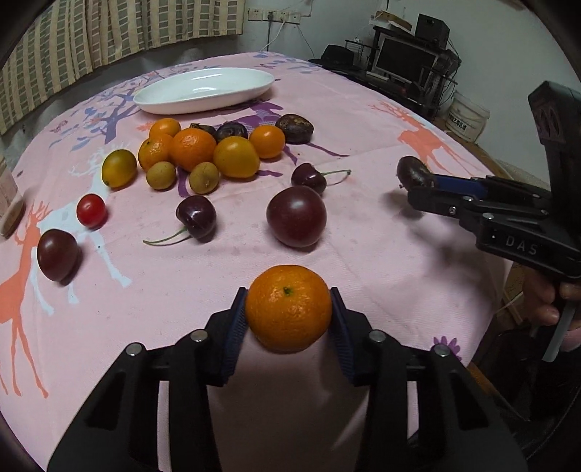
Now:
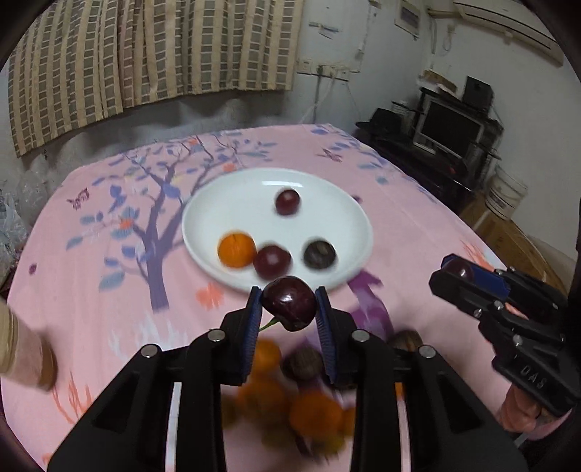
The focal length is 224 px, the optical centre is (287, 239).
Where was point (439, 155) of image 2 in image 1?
[393, 82]
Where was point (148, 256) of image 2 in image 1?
[108, 125]
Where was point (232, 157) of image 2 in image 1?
hidden
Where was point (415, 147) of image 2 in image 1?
[368, 75]
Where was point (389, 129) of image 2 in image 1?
[341, 61]
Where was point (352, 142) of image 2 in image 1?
[289, 59]
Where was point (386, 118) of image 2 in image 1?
[337, 53]
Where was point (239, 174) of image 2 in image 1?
[181, 74]
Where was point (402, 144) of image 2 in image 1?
[355, 73]
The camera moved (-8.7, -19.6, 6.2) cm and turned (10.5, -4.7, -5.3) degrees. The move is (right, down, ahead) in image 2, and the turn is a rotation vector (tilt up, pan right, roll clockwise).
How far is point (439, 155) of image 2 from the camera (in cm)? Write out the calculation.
Same point in image 1: (393, 82)
Lens distortion: too large to triangulate
Depth ≈ 98.8 cm
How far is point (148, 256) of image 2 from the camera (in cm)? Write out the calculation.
Same point in image 1: (108, 125)
Lens distortion: too large to triangulate
Depth ≈ 25.4 cm
